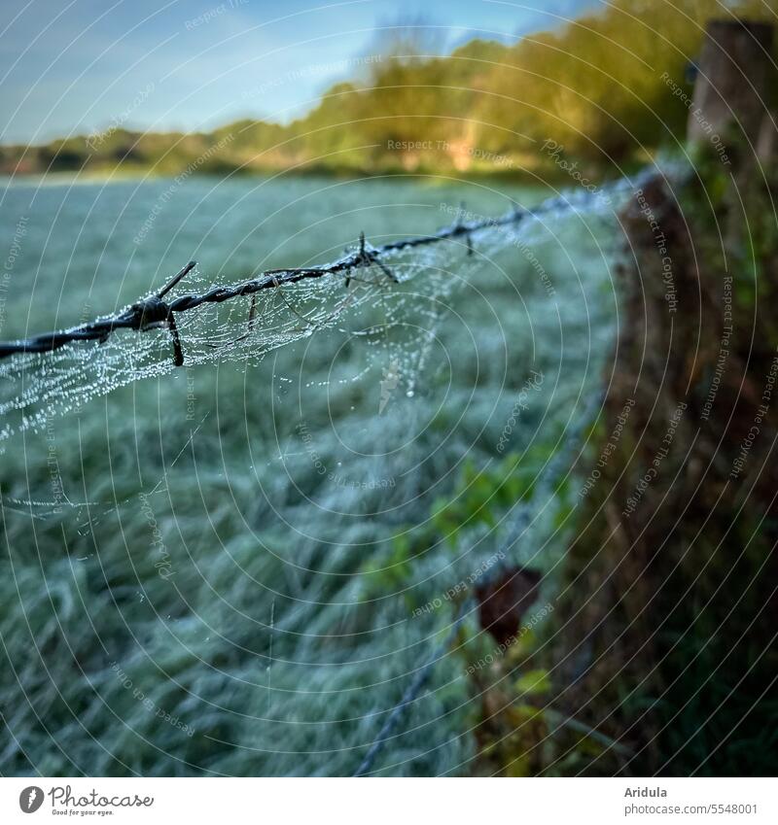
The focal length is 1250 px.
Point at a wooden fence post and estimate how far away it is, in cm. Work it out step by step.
Position in the image: (732, 81)
Edges: (722, 136), (744, 20)
Apparent size = √((744 − 722)² + (136 − 20)²) = 118 px
True size ≈ 18.0 cm
Distance from the camera = focal length × true size ÷ apparent size = 1250 × 18.0 ÷ 118 = 190.7 cm
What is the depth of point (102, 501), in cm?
214.1
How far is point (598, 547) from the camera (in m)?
1.848
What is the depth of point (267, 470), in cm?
235.1
